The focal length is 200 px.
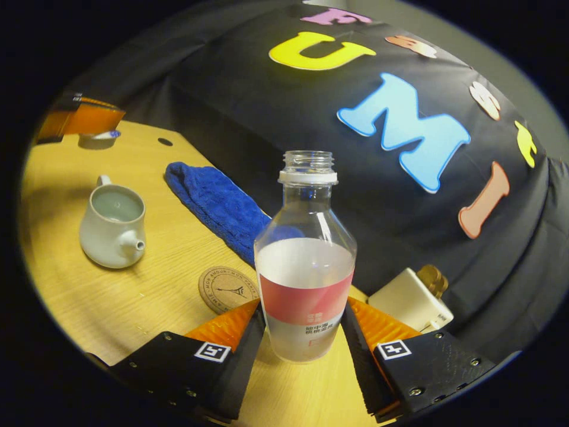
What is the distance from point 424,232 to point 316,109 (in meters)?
0.471

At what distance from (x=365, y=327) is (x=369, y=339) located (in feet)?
0.043

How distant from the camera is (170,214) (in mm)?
262

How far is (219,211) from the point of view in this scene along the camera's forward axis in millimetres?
309

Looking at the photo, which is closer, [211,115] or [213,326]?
[213,326]

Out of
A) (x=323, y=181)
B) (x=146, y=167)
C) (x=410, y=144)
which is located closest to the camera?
(x=323, y=181)

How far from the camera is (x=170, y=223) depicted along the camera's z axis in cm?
24.5

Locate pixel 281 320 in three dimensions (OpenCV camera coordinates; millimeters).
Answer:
(-3, 74, 100)

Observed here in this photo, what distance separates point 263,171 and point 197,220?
27.1 centimetres

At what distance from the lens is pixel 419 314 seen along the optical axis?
218 mm

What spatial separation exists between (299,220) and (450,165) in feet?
1.716

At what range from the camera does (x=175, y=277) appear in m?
0.173

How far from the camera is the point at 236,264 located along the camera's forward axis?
0.835 feet

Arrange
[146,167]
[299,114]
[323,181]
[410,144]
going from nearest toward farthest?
[323,181]
[146,167]
[410,144]
[299,114]

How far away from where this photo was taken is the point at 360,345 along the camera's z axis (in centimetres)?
7.0

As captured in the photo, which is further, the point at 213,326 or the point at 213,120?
the point at 213,120

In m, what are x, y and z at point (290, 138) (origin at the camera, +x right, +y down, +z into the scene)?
(0.012, -0.227, 0.470)

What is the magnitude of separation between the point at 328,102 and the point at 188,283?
1.765 feet

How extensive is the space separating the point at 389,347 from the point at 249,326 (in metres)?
0.081

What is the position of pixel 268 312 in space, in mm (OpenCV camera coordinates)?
(-11, 71, 105)

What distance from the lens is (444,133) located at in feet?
1.101

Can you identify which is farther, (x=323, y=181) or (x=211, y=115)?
(x=211, y=115)

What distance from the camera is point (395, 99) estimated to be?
0.364m
